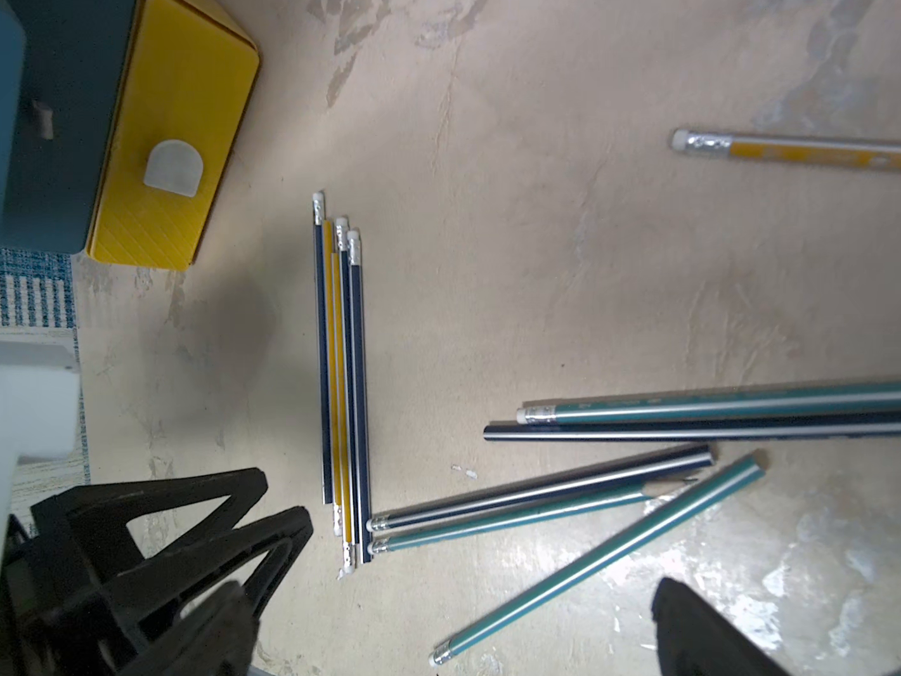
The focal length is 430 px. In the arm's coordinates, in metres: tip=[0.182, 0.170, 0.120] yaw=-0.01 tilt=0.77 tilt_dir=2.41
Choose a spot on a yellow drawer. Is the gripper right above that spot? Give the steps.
Yellow drawer: at (194, 61)
Where the gripper would land: (599, 499)
Gap right in the picture: about -0.247 m
Gap up in the picture: about 0.238 m
Picture right, in the arm's axes = (cos(yaw), sin(yaw)) = (cos(-0.01), sin(-0.01)) = (1.000, -0.010)
Picture up, in the arm's axes = (-sin(yaw), cos(yaw)) = (0.010, 1.000)
Move = gap right * picture right + gap up * picture up = -0.247 * (1.000, -0.010) + 0.238 * (0.010, 1.000) = (-0.245, 0.240) m
New position = tip + move = (0.182, 0.170) + (-0.245, 0.240) = (-0.063, 0.410) m
Length of the move = sqrt((-0.245)^2 + 0.240^2) = 0.343 m
Lined up (within 0.02 m)? 0.343 >= 0.02, so no
